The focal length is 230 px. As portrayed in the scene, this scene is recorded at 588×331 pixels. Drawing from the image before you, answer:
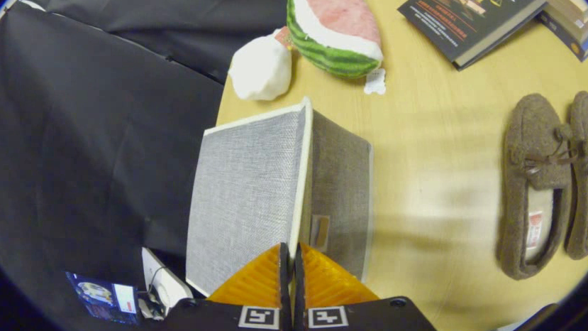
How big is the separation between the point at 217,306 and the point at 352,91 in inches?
15.42

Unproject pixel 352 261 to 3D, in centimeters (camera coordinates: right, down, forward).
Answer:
(6.9, 13.4, 24.9)

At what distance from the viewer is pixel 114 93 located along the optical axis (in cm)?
65.3

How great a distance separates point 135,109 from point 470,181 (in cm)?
105.6

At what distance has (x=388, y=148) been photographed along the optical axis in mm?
315

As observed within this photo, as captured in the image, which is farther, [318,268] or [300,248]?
[300,248]

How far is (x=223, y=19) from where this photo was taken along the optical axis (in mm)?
597

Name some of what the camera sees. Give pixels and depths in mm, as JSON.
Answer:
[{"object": "watermelon-slice plush", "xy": [335, 28], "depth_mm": 277}, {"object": "bench", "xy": [441, 170], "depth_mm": 259}, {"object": "worktop", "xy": [441, 134], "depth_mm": 265}, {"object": "white plush", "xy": [259, 72], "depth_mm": 408}]

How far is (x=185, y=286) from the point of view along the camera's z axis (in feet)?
2.117

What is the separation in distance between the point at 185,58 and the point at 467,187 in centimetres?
106.1

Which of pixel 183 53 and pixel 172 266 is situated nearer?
pixel 183 53

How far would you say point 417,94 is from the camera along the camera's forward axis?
29.6 cm

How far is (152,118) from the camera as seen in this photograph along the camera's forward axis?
0.811 m

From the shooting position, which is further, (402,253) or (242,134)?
(402,253)

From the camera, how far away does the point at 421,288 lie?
0.236m

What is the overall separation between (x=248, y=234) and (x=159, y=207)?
94.4cm

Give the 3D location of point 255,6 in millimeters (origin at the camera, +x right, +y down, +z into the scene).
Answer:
(-126, -567, 544)

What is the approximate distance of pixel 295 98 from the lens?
457mm
